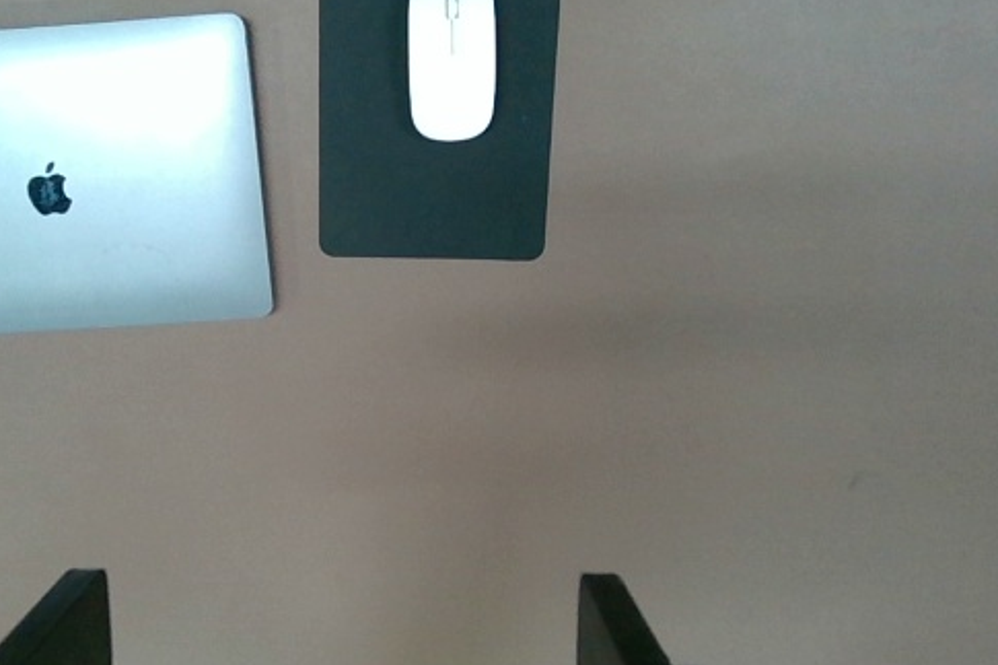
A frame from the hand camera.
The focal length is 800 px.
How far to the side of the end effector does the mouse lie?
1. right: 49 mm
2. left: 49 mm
1. right: 49 mm
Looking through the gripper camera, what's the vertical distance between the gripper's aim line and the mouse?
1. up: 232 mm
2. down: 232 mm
1. up: 232 mm
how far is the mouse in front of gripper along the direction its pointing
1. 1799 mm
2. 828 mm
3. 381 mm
3. 381 mm
